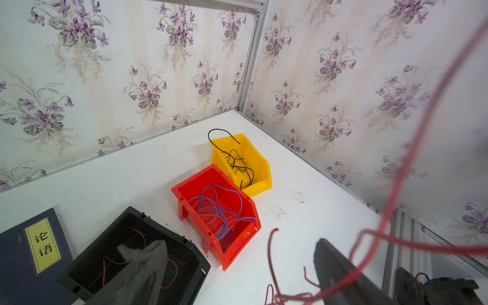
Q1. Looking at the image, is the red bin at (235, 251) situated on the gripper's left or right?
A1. Should be left.

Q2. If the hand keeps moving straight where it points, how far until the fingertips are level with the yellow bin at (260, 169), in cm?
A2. 36.7 centimeters from the fingertips.

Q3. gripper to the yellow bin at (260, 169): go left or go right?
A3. From what I can see, right.

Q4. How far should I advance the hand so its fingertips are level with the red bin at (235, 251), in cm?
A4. Around 15.9 centimeters to go.

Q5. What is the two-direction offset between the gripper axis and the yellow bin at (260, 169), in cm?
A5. Shift 5.9 centimeters right and 18.8 centimeters down.

